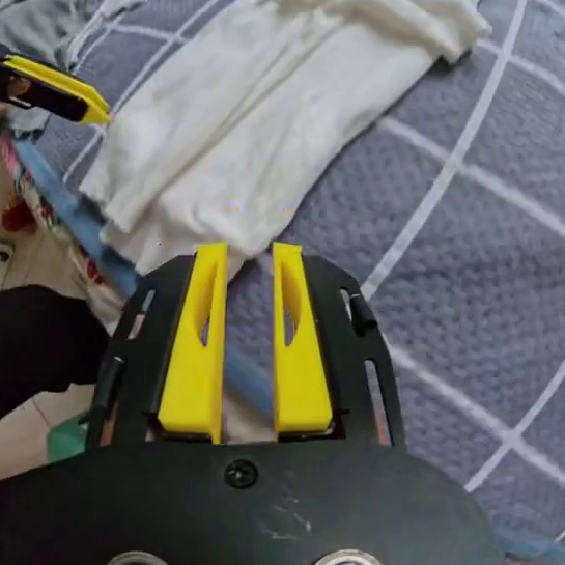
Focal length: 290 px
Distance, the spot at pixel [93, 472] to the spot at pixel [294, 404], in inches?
That's roughly 1.8 inches.
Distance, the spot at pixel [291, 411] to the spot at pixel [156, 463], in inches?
That's roughly 1.3 inches.
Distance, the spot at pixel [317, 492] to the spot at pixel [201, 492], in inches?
That's roughly 0.8 inches.
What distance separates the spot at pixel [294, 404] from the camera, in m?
The depth is 0.067 metres.
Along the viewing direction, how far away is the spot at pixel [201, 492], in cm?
Around 4.5 centimetres.
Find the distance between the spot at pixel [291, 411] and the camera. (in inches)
The depth is 2.6 inches.
